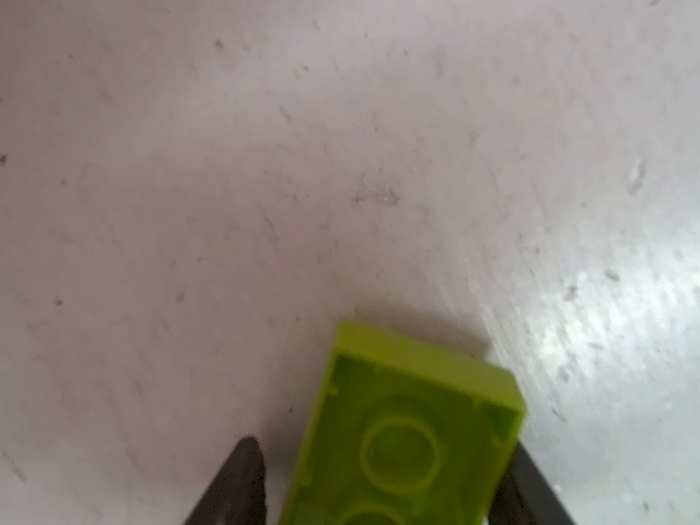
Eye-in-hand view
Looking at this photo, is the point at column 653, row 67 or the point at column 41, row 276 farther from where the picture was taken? The point at column 41, row 276
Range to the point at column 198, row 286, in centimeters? About 9.7cm
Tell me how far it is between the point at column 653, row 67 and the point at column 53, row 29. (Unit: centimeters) About 9.7cm
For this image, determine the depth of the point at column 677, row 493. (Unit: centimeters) About 10.3cm
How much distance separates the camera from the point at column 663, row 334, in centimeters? About 9.2cm
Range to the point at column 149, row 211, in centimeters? About 9.3cm
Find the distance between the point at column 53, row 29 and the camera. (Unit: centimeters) About 8.3cm
